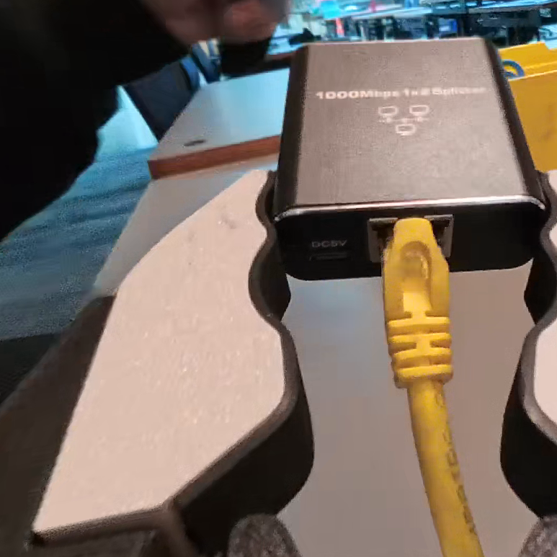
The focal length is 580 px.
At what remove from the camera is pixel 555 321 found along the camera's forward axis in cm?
8.0

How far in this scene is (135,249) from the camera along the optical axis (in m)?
0.559

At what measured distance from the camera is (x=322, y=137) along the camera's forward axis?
4.60 inches

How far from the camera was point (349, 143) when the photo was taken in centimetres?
11.4

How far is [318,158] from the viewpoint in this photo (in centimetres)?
11.4

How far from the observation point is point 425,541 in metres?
0.200
